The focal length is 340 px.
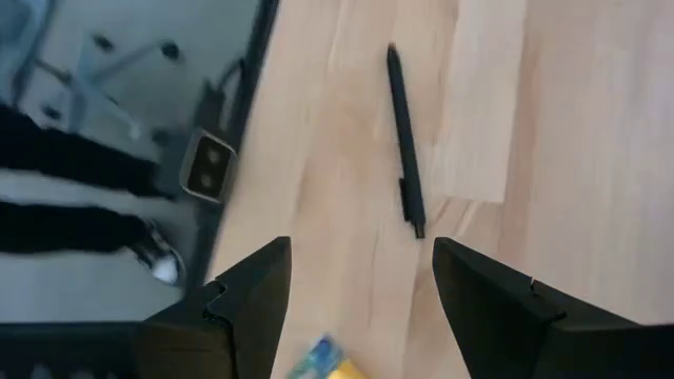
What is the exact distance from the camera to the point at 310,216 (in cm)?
24.6

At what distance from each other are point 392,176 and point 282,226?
8.6cm

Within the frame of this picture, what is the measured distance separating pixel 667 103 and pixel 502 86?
0.298 feet

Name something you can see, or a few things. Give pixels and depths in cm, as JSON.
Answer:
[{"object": "box", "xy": [326, 361], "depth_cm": 21.7}]

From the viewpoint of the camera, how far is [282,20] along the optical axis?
0.292 m

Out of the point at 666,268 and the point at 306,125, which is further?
the point at 306,125

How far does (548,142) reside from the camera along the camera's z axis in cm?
21.5

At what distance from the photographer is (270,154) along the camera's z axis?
26.6 centimetres

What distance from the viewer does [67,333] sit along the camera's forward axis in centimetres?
3.5

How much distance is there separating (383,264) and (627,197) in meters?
0.148

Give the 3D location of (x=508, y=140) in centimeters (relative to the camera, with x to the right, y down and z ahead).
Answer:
(11.4, -3.3, 22.2)

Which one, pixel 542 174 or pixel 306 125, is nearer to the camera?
pixel 542 174

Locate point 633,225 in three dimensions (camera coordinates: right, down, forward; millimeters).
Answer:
(172, 19, 194)

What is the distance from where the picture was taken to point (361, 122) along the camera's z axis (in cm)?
25.1

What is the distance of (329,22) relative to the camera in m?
0.279

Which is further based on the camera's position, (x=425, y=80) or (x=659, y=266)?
(x=425, y=80)

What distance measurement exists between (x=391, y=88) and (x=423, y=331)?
0.548 ft

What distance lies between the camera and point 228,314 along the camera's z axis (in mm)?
60
